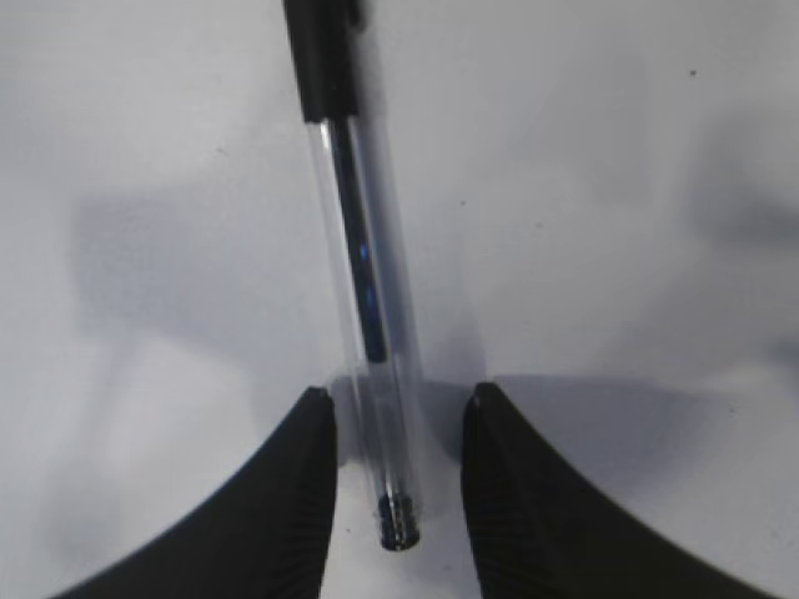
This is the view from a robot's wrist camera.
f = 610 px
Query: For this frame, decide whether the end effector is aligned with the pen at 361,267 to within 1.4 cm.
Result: No
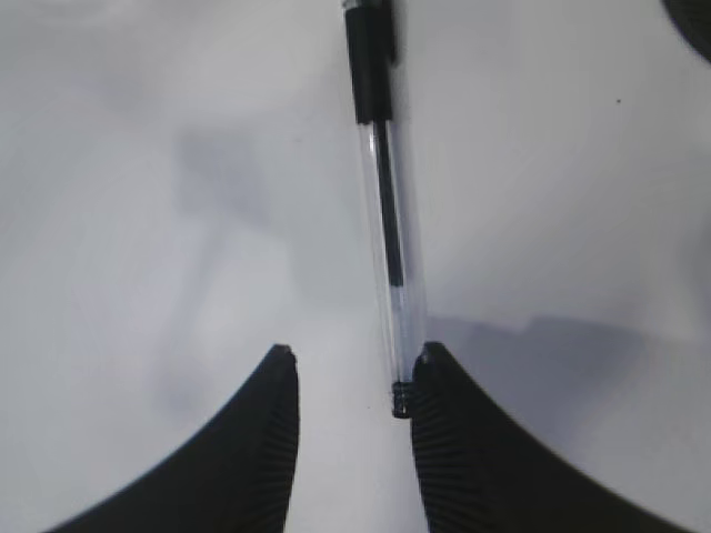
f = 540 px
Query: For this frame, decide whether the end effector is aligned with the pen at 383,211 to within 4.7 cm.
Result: Yes
